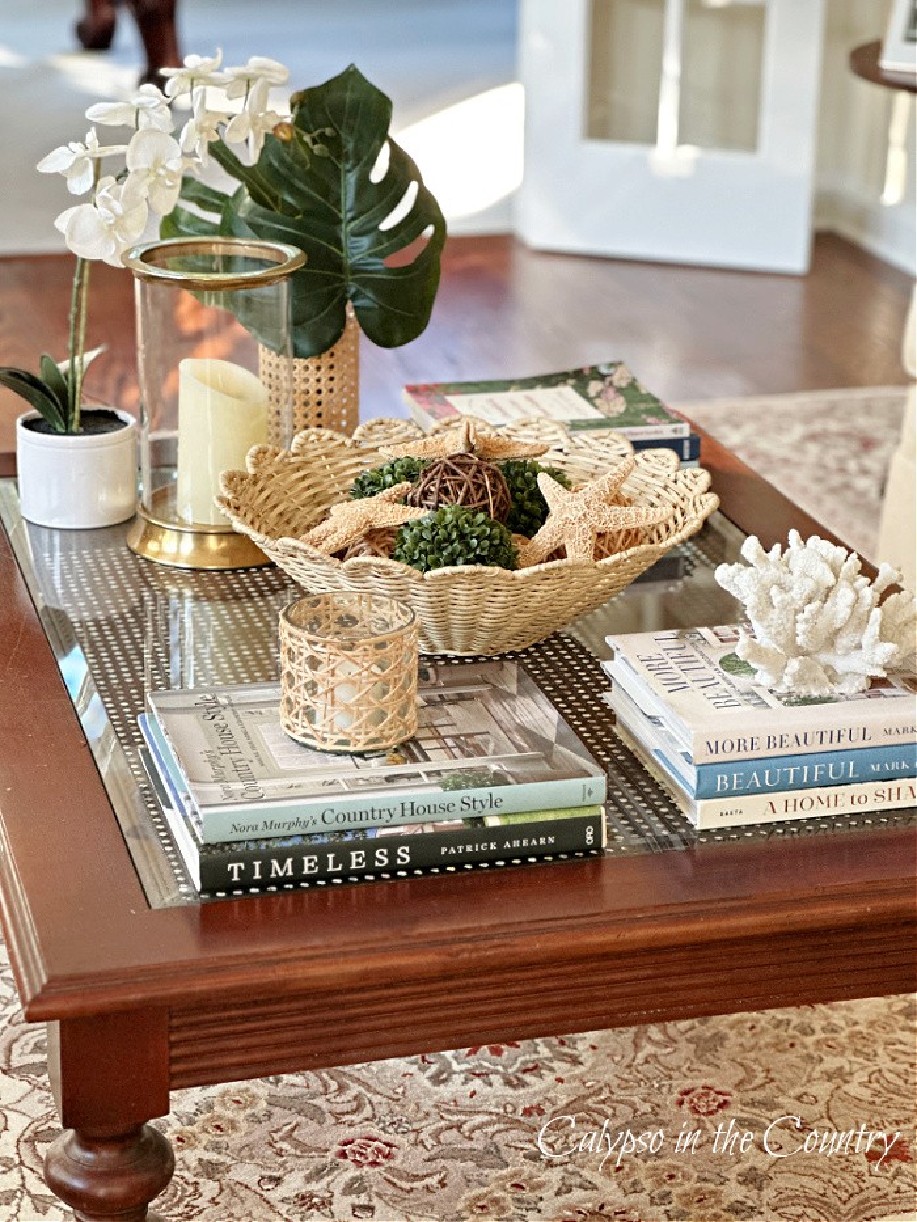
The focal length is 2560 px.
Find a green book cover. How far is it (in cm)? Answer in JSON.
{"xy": [556, 402], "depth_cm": 245.2}
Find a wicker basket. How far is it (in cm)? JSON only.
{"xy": [459, 588], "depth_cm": 189.2}
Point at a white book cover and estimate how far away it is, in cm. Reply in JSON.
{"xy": [392, 786], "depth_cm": 171.8}
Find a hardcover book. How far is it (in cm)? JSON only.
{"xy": [374, 844], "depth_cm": 169.8}
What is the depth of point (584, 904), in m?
1.684
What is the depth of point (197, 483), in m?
2.190
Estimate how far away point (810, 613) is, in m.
1.819
